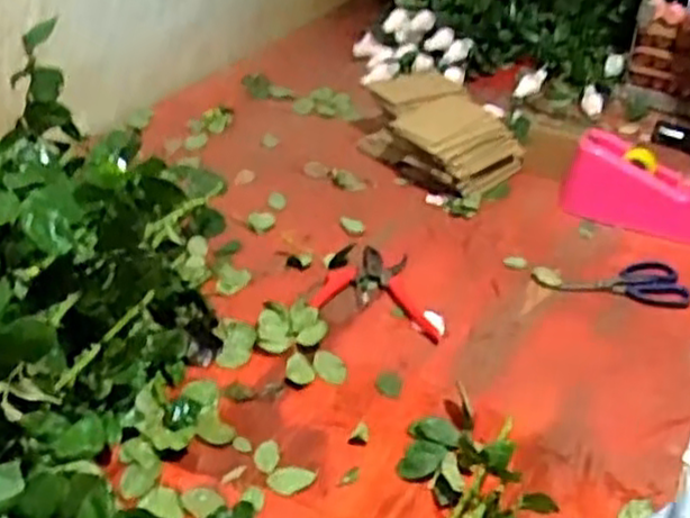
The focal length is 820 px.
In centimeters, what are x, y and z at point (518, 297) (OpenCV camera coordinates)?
(21.5, 4.7, 99.5)

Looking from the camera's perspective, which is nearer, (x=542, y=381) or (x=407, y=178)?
(x=542, y=381)

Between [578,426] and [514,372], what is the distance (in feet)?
0.30

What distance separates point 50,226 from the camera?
689 millimetres

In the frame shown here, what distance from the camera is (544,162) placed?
124.9 cm

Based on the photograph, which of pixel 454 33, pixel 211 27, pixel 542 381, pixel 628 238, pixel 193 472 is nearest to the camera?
pixel 193 472

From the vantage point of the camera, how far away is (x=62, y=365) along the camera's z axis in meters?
0.74

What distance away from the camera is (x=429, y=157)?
45.49 inches

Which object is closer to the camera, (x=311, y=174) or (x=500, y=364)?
(x=500, y=364)

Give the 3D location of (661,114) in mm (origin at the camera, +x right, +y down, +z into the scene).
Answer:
(596, -273, 1491)

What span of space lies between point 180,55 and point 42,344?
0.83m

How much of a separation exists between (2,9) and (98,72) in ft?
0.83

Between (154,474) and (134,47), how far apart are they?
0.77 metres

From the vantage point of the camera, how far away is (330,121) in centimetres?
137.2

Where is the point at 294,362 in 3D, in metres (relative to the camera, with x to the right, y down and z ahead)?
(-0.051, 0.108, 0.871)

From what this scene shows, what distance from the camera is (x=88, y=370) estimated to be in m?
0.74

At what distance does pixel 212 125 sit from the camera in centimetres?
131.1

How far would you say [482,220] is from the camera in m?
1.13

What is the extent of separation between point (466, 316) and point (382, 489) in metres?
0.27

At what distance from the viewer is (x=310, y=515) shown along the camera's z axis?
72.8 cm

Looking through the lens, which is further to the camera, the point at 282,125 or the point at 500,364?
the point at 282,125

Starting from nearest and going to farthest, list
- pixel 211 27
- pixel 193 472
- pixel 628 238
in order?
pixel 193 472 < pixel 628 238 < pixel 211 27

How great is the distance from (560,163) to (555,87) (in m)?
0.38
